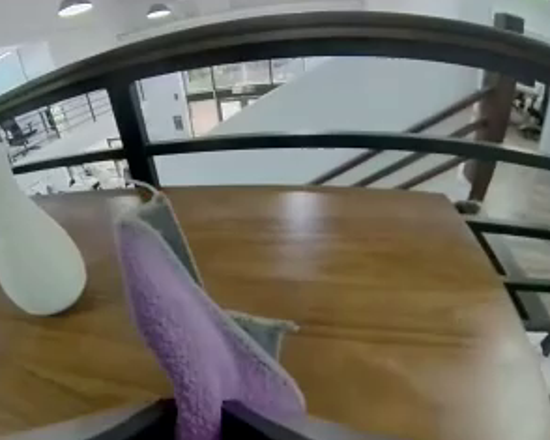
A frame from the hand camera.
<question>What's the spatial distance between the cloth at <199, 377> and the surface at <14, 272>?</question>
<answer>About 27.4 cm</answer>
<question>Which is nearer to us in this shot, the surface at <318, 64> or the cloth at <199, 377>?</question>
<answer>The cloth at <199, 377></answer>
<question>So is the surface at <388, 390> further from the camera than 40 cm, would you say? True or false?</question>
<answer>False</answer>
